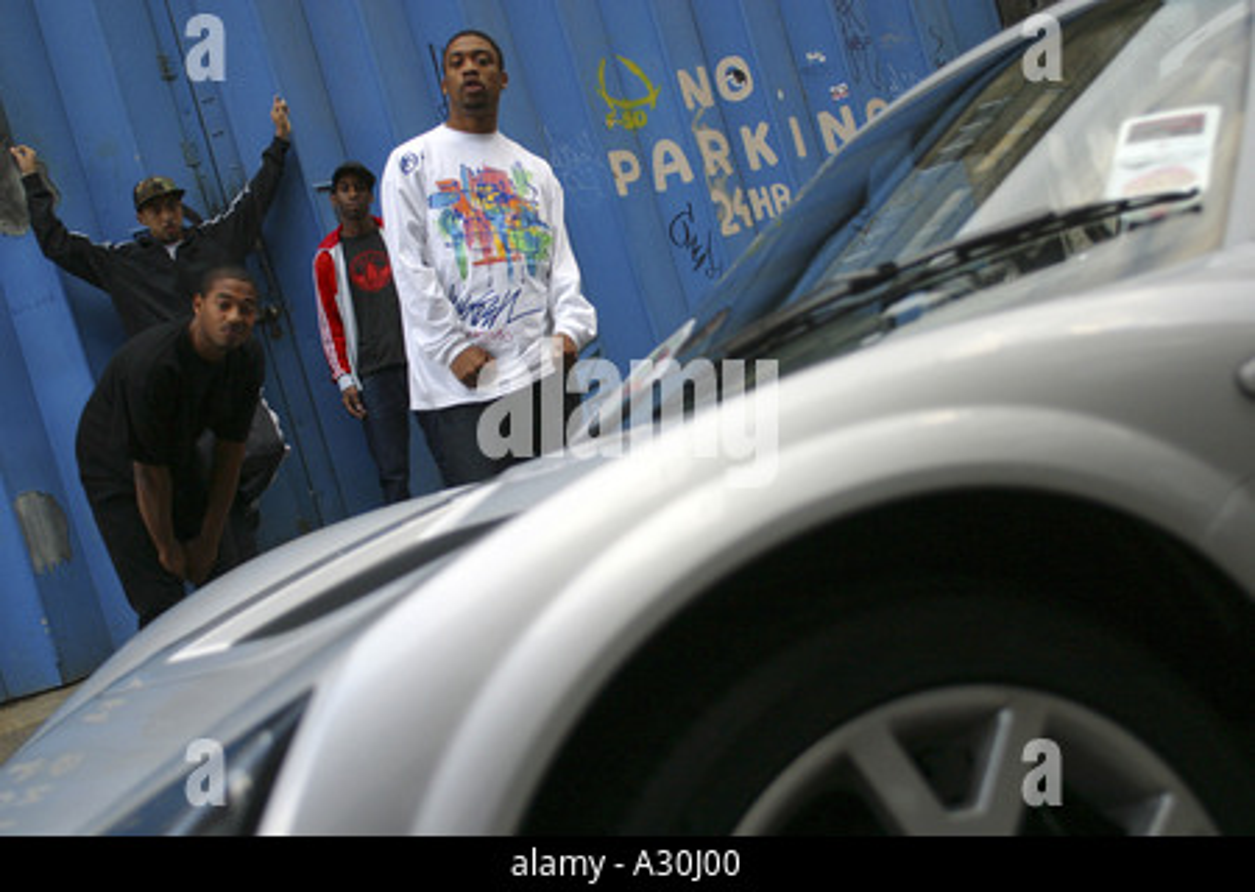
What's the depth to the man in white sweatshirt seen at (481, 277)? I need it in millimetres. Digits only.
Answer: 4581
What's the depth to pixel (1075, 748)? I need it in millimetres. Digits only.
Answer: 2665
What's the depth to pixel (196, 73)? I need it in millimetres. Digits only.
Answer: 5508
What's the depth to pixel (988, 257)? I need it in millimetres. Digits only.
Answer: 2891
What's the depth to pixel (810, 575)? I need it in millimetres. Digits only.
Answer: 2631
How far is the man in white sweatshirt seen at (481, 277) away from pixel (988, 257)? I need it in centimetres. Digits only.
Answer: 191.2
